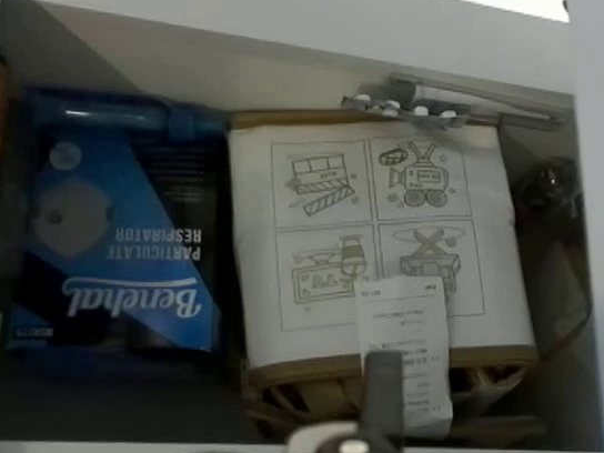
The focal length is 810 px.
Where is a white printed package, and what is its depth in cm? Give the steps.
Location: (372, 201)
Endpoints: (237, 249), (513, 226)
Apparent size = √((513 − 237)² + (249 − 226)²) = 277 px
Actual size ≈ 18.1 cm
Distance = focal length × actual size / apparent size = 810 × 18.1 / 277 = 52.9 cm
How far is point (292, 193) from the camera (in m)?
0.532
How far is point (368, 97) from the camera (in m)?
0.513
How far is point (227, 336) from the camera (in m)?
0.550
